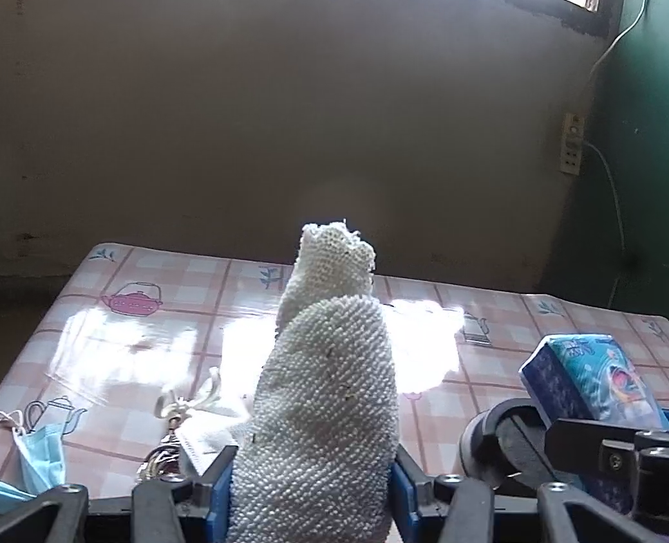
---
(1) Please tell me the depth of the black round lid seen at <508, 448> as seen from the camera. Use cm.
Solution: 23.5
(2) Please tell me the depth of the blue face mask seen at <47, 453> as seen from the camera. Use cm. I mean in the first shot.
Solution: 28.4
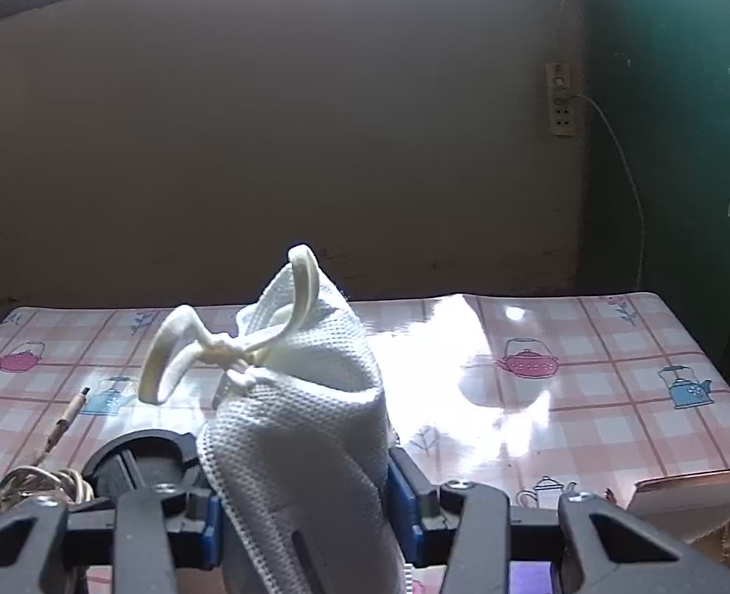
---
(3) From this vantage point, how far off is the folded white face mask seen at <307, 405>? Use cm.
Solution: 11.5
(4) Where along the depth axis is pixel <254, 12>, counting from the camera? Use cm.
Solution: 99.2
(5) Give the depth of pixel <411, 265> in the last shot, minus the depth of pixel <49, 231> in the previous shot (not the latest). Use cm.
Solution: 22.7
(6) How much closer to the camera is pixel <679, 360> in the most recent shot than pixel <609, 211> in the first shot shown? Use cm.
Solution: 56.5
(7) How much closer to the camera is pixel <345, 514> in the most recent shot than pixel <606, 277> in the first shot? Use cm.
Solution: 97.1
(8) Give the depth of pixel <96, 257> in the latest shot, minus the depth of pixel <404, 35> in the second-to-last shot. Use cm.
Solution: 18.8
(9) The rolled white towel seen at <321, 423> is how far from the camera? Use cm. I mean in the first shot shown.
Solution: 11.8
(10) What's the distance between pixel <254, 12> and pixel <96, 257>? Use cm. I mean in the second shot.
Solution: 66.9
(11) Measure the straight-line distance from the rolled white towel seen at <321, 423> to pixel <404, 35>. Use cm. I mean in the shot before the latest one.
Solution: 106.8
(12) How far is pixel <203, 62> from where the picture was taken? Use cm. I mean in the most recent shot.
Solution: 102.4
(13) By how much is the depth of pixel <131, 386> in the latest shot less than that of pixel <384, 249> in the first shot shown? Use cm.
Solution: 72.4
